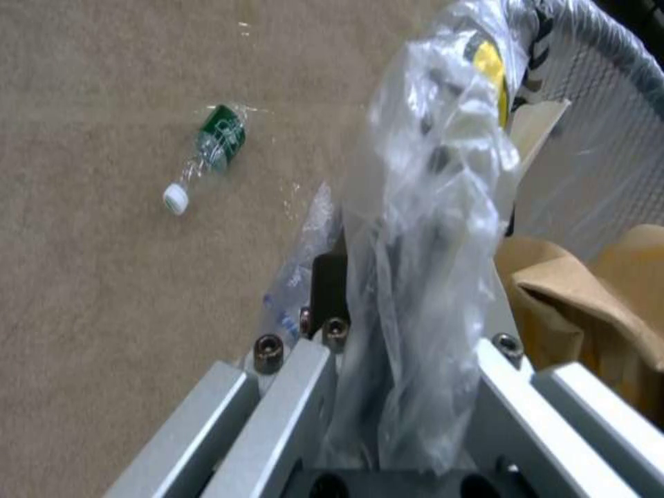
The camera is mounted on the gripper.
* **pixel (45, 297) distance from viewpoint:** 39.9 cm
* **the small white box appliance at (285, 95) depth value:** no small white box appliance in this image
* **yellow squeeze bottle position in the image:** no yellow squeeze bottle visible
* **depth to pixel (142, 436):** 38.6 cm
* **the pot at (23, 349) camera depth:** not visible
